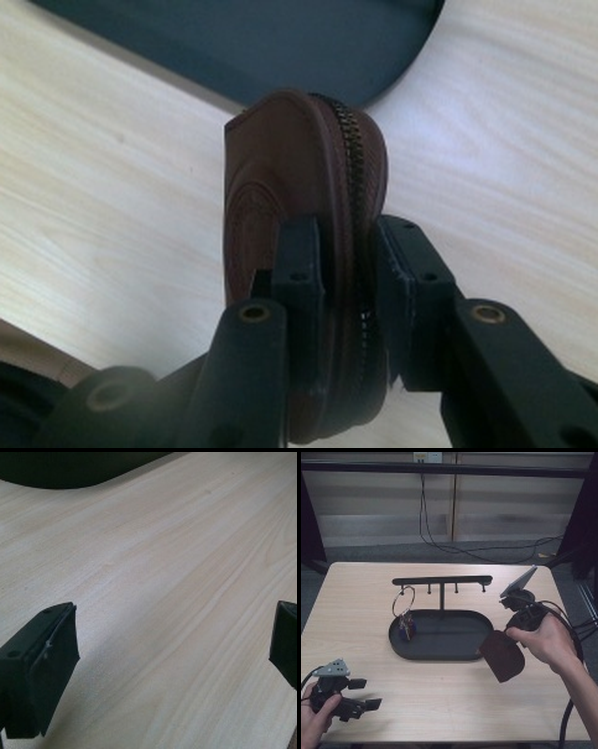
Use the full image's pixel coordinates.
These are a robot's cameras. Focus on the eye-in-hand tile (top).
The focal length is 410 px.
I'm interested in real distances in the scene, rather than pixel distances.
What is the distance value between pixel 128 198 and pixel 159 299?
6.9 centimetres

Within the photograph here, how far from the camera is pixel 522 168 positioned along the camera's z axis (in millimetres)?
238

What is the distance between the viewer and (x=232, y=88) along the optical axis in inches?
9.80

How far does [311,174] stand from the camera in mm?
117

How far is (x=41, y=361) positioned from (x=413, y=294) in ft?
1.204

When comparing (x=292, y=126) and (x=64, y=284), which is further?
(x=64, y=284)

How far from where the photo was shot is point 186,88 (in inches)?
9.96

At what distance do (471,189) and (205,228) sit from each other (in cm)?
16.8

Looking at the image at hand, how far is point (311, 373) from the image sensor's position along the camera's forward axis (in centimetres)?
7.9

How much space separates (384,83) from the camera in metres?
0.239

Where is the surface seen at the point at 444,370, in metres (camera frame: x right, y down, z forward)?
(0.027, 0.028, 0.076)

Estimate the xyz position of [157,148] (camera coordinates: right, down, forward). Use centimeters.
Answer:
(-8.9, -4.8, 25.9)

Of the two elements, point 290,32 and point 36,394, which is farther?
point 36,394

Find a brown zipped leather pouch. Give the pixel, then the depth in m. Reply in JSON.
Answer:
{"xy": [311, 187], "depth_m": 0.117}

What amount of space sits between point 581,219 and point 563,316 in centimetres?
6.1

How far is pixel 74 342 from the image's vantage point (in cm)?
28.2

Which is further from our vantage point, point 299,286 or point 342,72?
point 342,72

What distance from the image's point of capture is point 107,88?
0.259 m
